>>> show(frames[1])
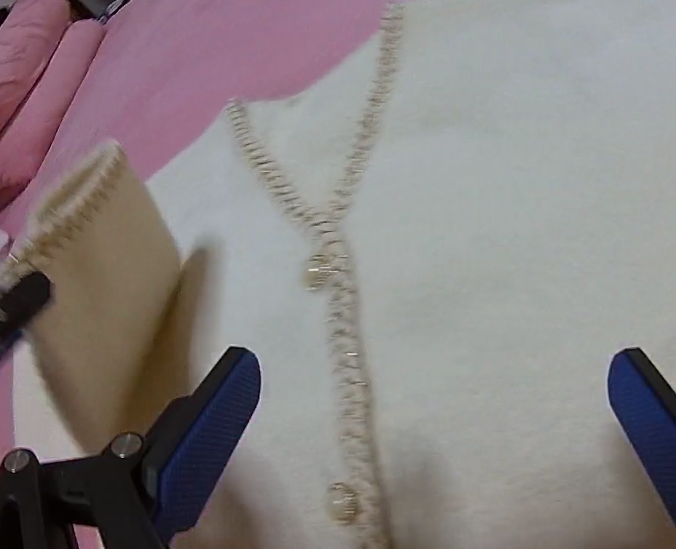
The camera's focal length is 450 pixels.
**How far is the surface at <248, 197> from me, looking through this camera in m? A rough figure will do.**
Approximately 0.30 m

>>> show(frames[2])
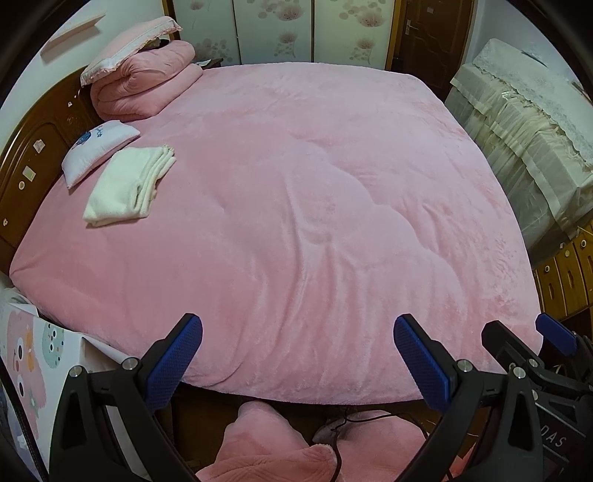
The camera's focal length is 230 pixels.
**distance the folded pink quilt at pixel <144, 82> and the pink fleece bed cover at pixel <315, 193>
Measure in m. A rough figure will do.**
Approximately 1.09 m

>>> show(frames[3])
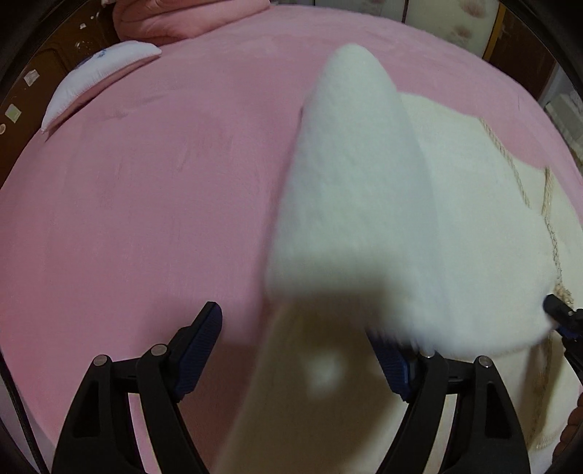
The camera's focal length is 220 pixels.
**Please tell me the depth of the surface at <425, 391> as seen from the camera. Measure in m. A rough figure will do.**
Approximately 0.04 m

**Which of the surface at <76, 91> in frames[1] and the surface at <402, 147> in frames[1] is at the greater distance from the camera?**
The surface at <76, 91> in frames[1]

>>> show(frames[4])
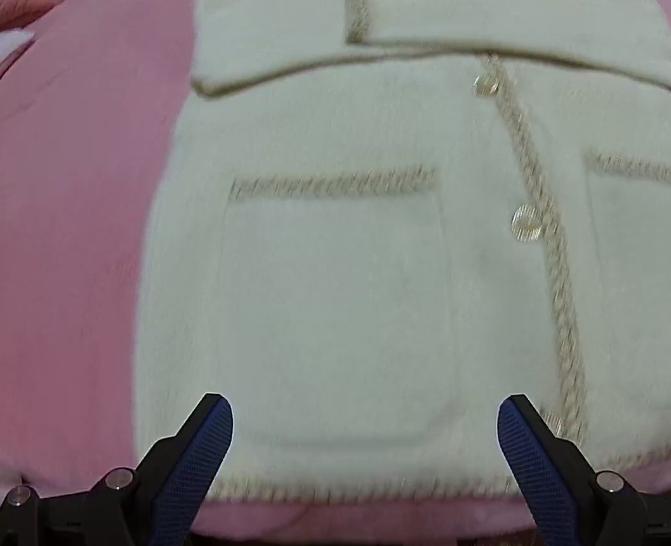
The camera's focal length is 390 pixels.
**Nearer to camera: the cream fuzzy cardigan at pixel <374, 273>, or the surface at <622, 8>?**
The cream fuzzy cardigan at pixel <374, 273>

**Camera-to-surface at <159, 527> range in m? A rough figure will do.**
Approximately 0.06 m

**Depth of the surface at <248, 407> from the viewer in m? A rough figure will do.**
Approximately 0.19 m

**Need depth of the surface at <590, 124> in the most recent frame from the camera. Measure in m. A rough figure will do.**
Approximately 0.20 m

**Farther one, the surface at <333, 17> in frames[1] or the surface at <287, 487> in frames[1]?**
The surface at <333, 17> in frames[1]

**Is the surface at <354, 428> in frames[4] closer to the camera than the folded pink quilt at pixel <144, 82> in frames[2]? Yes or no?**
Yes

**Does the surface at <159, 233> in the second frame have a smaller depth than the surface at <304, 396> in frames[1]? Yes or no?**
No

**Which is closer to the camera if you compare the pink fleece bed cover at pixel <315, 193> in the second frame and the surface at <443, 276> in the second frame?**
The surface at <443, 276> in the second frame

